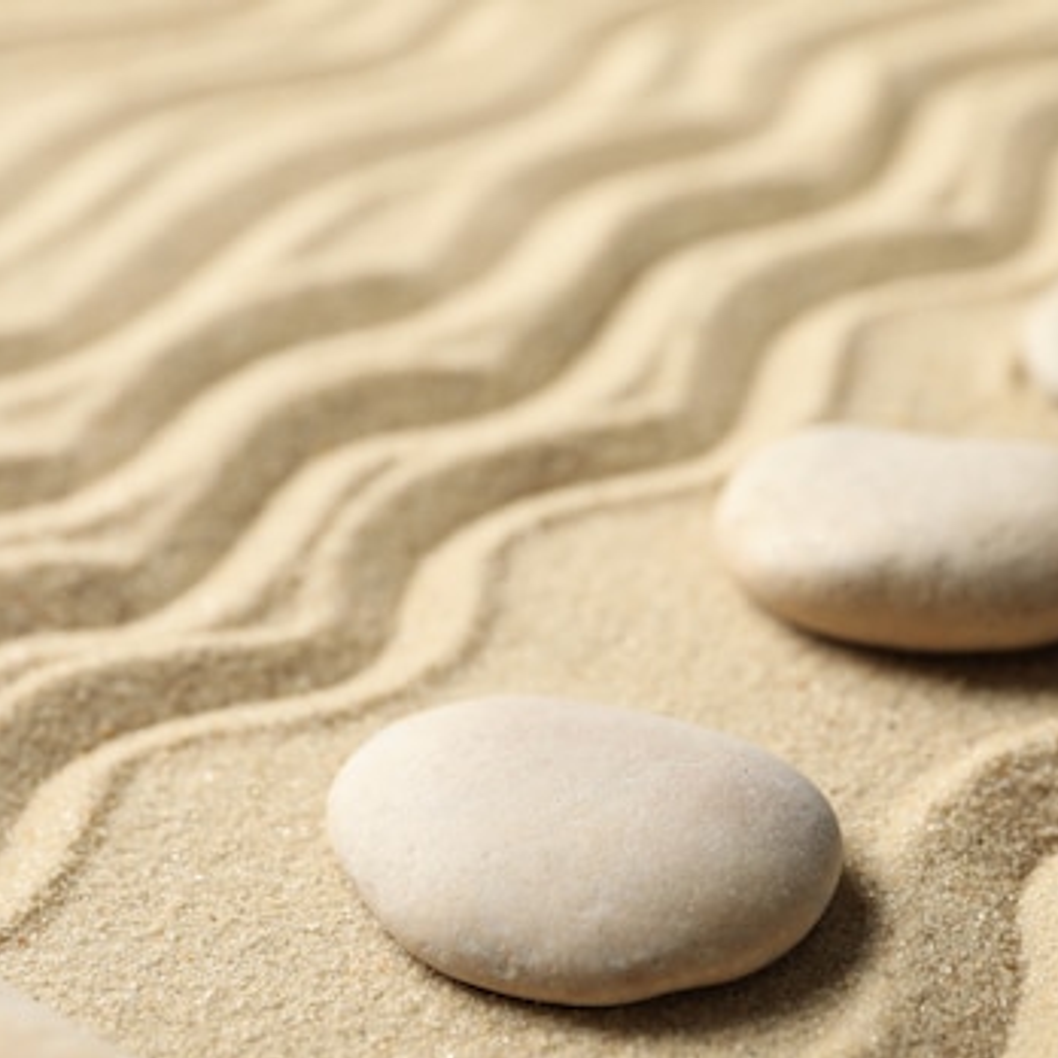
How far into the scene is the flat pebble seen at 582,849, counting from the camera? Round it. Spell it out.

Twenty-seven centimetres

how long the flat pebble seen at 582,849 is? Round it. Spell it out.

Four centimetres

